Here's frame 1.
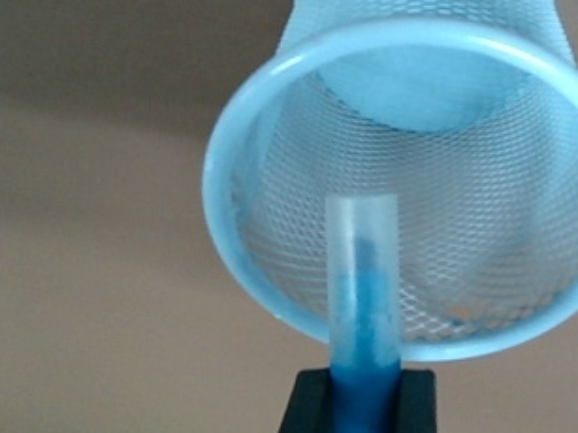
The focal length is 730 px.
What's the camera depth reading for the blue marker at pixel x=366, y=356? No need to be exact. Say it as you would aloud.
One hundred forty-three millimetres.
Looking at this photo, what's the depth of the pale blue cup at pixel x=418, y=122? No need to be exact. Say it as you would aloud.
Two hundred thirty-six millimetres.
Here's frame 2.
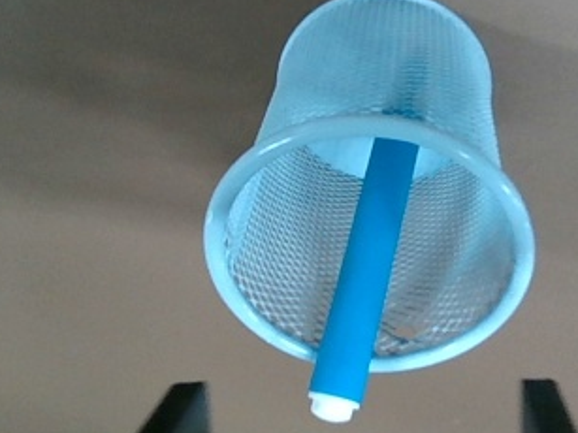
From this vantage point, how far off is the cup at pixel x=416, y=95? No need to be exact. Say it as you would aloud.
One hundred ninety-six millimetres.
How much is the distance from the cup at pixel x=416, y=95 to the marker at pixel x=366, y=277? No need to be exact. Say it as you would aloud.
Fifty-four millimetres.
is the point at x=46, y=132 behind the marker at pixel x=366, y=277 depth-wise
Yep.
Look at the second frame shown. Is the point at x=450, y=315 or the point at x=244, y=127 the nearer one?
The point at x=450, y=315.
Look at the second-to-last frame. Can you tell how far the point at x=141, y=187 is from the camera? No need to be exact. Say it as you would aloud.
Two hundred eighty-one millimetres.
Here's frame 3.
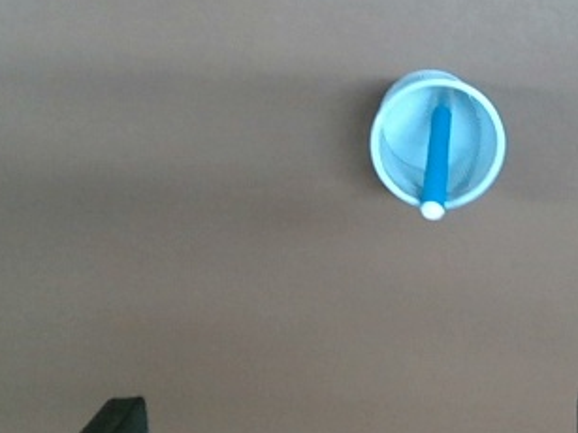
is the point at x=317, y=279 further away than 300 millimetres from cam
Yep.
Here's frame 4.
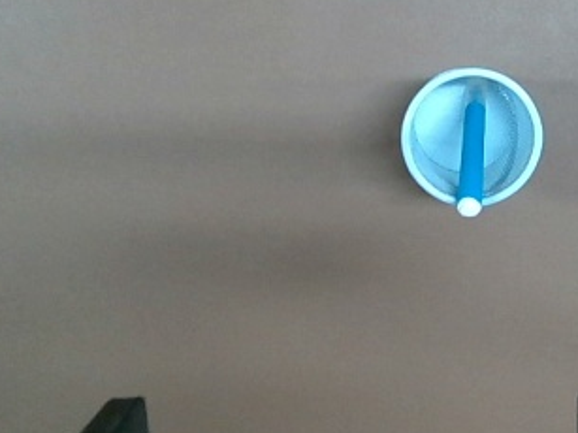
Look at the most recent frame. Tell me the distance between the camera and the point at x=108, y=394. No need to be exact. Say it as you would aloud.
Six hundred fifty-one millimetres.
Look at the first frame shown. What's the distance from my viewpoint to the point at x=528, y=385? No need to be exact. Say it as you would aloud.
Three hundred sixteen millimetres.
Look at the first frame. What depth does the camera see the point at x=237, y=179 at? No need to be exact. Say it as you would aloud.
One hundred sixty-three millimetres.
